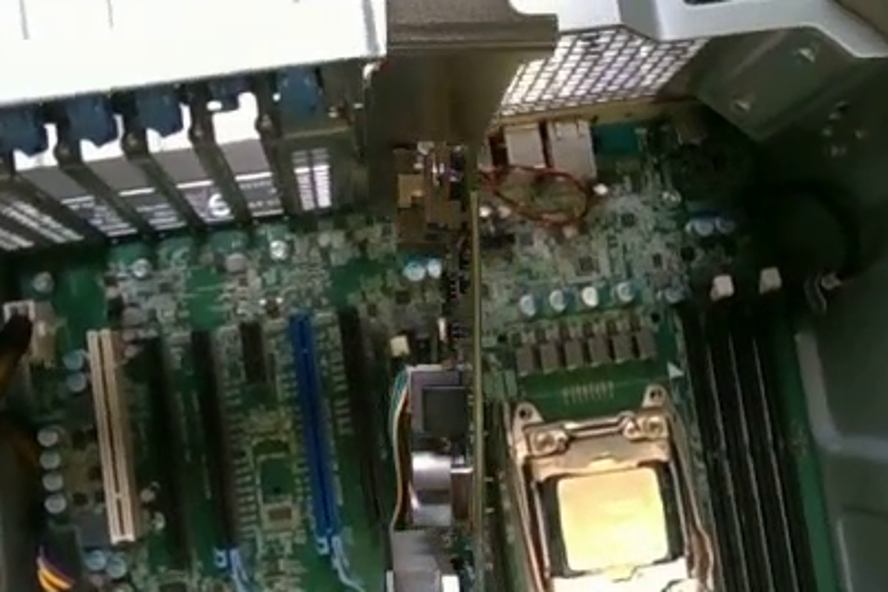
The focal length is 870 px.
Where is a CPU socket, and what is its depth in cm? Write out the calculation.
Location: (610, 531)
Endpoints: (518, 530), (695, 504)
Size in pixels = sqrt((695 - 518)^2 + (530 - 504)^2) = 179 px
Actual size: about 7.5 cm
Depth = focal length * actual size / size in pixels = 870 * 7.5 / 179 = 36.5 cm
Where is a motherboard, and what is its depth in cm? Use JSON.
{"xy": [222, 365], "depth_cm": 36.3}
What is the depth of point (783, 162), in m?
0.351
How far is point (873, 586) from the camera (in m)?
0.337
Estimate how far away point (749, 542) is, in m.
0.358
